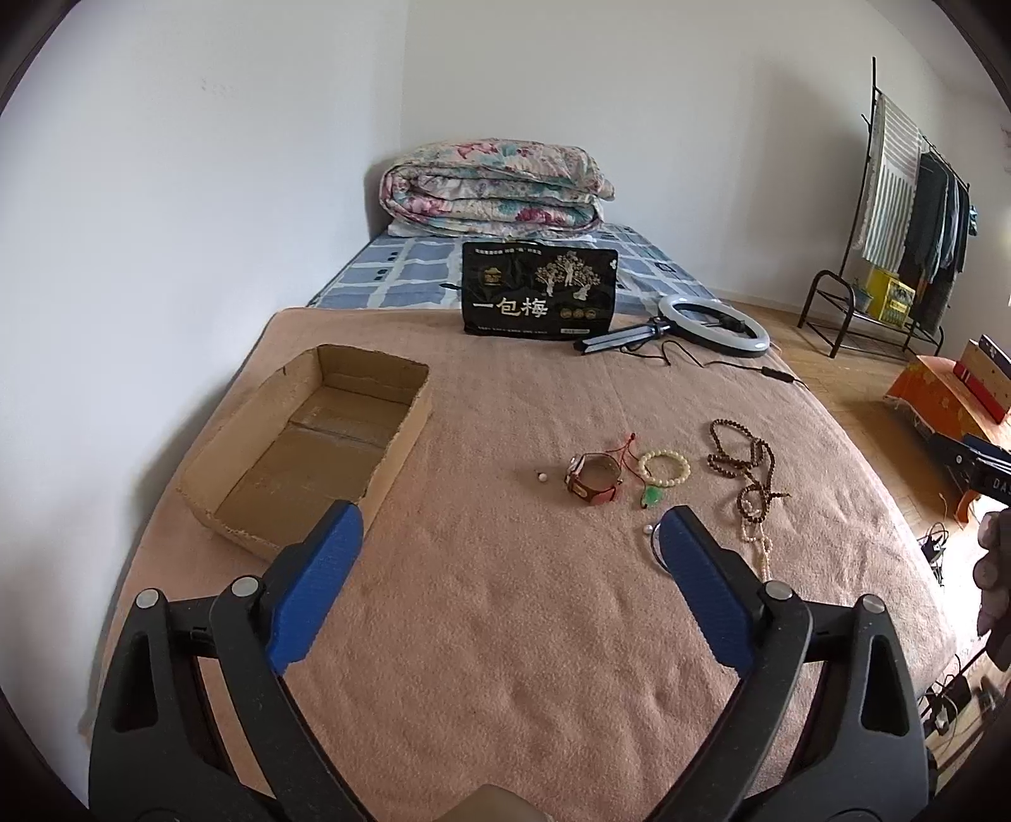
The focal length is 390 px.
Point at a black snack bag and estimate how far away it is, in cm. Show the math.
Position in the image: (539, 288)
Opposite edges: (460, 285), (615, 296)
Apparent size = √((615 - 460)² + (296 - 285)²) = 155 px
True size ≈ 24.1 cm
Distance from the camera = focal length × true size / apparent size = 390 × 24.1 / 155 = 60.6 cm
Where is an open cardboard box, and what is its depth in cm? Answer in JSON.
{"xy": [316, 443], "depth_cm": 39.2}
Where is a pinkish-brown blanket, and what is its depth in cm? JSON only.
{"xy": [506, 633], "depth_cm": 25.8}
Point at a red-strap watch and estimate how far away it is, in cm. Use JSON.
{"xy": [593, 479], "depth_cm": 38.8}
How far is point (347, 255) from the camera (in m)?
0.967
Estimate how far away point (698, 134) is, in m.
1.349
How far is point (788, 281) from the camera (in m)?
1.784
